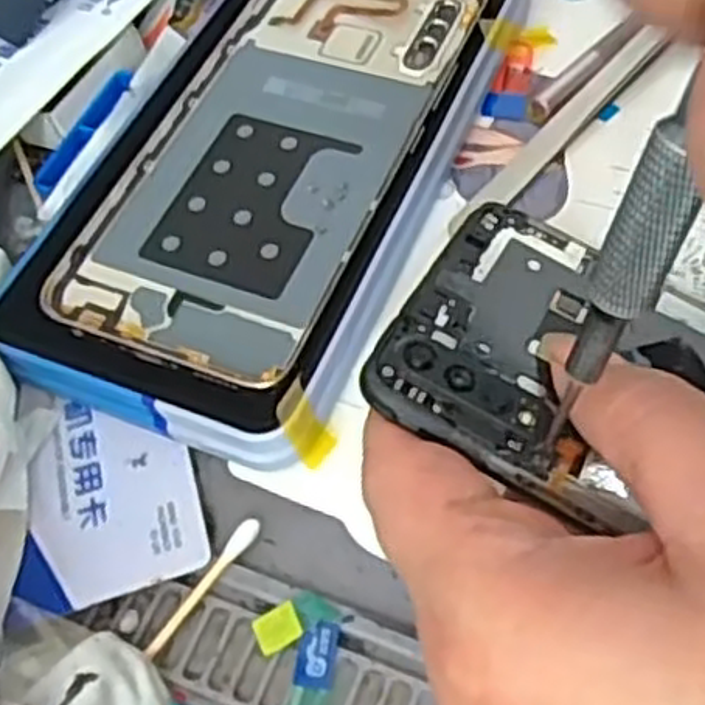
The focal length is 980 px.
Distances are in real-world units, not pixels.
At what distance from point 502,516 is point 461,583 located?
0.017 m

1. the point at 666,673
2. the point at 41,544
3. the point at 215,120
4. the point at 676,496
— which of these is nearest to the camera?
the point at 666,673

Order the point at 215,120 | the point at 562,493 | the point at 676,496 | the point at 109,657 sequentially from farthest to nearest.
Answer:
the point at 215,120
the point at 109,657
the point at 562,493
the point at 676,496

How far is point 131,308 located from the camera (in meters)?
0.271

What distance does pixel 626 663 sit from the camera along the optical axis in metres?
0.153

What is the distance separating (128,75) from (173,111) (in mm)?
31

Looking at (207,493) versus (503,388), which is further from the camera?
(207,493)

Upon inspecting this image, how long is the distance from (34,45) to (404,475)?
20.5 cm

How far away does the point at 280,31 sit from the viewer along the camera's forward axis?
318mm

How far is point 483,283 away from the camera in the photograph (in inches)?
8.98

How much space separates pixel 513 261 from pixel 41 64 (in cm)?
17.1

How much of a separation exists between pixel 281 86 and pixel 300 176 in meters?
0.038

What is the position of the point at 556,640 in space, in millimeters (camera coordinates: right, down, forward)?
(32, 44, 157)

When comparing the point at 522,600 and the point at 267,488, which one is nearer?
the point at 522,600

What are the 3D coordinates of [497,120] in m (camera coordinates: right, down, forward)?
(0.046, -0.073, 0.300)

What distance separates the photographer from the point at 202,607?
24.1cm

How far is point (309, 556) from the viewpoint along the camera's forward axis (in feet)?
0.804

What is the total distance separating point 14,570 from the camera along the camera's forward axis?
242 millimetres

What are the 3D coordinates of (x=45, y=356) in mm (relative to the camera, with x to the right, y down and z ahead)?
(-79, 0, 260)

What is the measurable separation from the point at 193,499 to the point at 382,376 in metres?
0.071

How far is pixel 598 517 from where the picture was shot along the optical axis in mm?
198

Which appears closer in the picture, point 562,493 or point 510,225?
point 562,493

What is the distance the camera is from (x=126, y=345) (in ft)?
0.859
